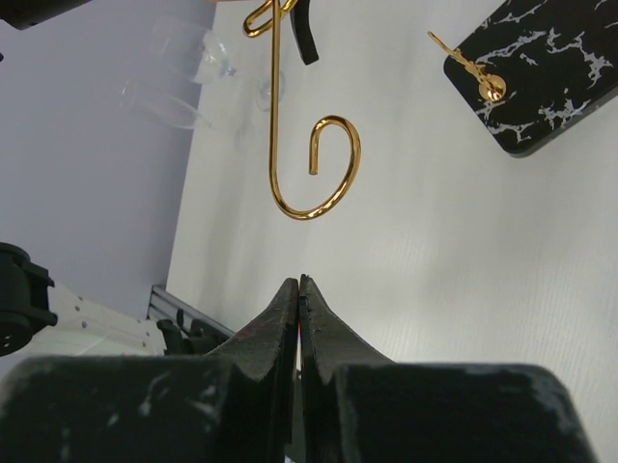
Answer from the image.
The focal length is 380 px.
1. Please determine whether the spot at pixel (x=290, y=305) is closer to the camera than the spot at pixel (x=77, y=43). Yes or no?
Yes.
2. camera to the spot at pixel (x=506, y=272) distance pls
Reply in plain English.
Roughly 35.3 centimeters from the viewpoint.
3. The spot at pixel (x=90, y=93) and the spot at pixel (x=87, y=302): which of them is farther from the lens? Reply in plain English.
The spot at pixel (x=90, y=93), by depth.
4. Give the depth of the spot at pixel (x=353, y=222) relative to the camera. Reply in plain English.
Close to 48.7 centimeters.
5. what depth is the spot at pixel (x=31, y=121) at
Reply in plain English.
Roughly 67.0 centimeters.
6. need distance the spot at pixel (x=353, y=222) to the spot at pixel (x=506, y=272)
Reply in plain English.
19.2 centimeters or so.
